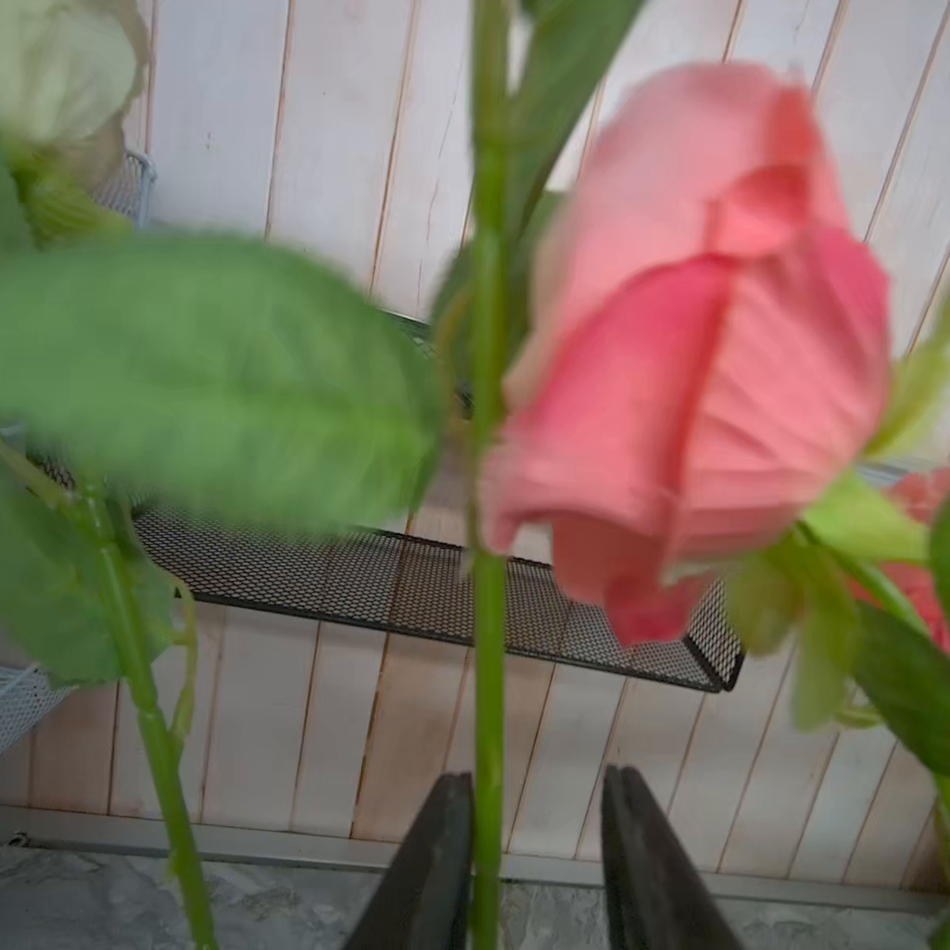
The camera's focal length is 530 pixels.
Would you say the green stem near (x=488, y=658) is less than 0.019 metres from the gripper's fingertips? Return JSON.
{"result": false}

